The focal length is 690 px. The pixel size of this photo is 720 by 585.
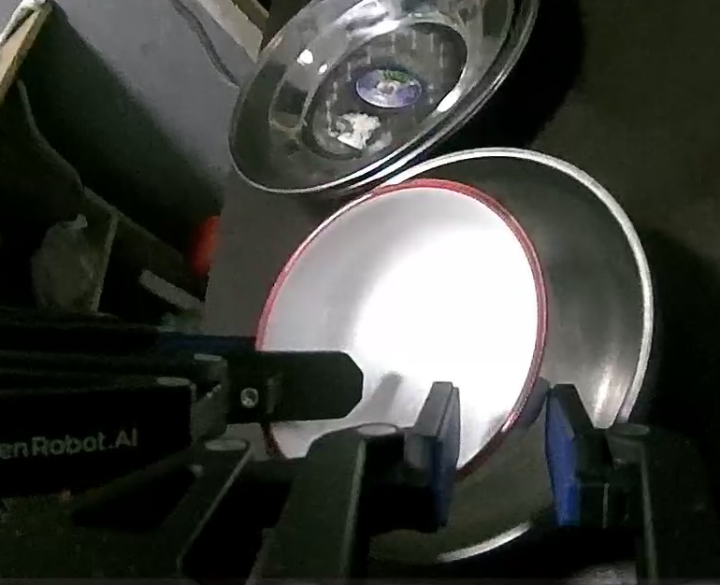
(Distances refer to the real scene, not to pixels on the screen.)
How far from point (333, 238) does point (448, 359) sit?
46 millimetres

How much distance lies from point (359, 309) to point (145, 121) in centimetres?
119.4

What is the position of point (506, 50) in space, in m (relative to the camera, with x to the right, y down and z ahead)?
(0.057, -0.097, 0.262)

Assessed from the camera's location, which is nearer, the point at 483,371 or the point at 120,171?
the point at 483,371

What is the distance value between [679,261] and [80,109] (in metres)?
1.26

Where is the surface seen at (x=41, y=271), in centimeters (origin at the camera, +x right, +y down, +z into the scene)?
(-62.2, -2.9, 124.7)

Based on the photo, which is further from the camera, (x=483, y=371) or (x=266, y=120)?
(x=266, y=120)

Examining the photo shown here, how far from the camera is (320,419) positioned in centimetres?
18.6

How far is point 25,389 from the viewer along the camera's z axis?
0.12 metres

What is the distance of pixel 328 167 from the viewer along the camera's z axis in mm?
315

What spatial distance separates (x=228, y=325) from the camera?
33.7cm

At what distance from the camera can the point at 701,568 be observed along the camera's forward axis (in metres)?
0.06

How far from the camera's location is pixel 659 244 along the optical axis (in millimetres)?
221

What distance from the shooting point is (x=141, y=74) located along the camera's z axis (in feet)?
3.84

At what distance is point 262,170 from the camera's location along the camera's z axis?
0.33 meters

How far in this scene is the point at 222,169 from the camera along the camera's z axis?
4.526ft

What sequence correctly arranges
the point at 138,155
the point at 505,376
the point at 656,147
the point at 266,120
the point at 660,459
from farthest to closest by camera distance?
the point at 138,155 → the point at 266,120 → the point at 656,147 → the point at 505,376 → the point at 660,459

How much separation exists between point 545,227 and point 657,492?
0.11 meters

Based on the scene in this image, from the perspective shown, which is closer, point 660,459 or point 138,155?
point 660,459

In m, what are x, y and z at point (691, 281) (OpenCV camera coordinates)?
(0.107, -0.002, 0.208)

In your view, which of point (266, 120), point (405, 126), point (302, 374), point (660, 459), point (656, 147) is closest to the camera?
point (660, 459)

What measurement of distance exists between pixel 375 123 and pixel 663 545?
0.28 meters

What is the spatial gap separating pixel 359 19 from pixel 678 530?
0.34 meters
